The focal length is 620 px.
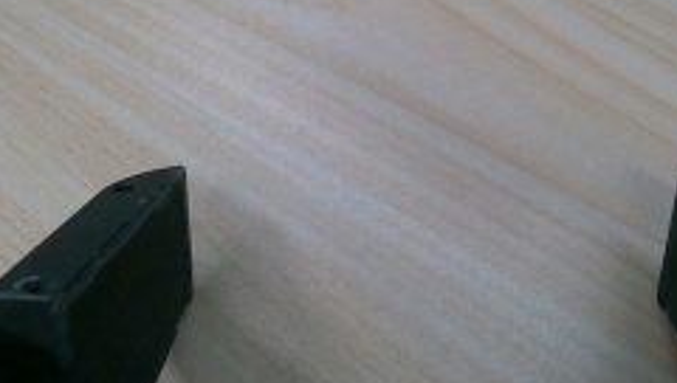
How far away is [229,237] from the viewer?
110mm

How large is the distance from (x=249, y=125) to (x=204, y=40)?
2.4cm

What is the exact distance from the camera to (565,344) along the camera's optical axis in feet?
0.325

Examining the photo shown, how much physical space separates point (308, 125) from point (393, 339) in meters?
0.044

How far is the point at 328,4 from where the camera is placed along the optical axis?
0.437ft

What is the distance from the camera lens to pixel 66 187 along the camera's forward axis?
115 millimetres

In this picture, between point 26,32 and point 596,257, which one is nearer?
point 596,257

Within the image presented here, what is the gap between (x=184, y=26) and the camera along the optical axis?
0.132 m

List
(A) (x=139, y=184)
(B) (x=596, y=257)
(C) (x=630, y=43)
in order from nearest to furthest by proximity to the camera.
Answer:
(A) (x=139, y=184)
(B) (x=596, y=257)
(C) (x=630, y=43)

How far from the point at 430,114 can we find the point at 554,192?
0.092 ft

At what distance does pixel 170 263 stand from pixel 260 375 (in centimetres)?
2.7

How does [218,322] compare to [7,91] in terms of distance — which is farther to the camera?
[7,91]

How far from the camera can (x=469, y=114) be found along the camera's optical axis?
11.9 cm

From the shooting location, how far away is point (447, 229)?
109mm

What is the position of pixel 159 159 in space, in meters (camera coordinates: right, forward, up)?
(-0.034, 0.117, 0.006)

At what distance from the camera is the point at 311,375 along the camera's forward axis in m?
0.099

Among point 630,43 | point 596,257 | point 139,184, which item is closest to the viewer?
point 139,184

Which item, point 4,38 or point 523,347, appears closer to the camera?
point 523,347

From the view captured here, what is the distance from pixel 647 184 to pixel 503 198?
2.7 cm

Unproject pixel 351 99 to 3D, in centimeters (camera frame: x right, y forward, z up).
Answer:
(0.3, 12.2, 1.8)

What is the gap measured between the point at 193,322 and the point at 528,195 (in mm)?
63

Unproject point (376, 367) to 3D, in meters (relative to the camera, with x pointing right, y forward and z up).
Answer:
(0.006, 0.099, -0.028)

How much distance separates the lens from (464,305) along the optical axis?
0.336 ft
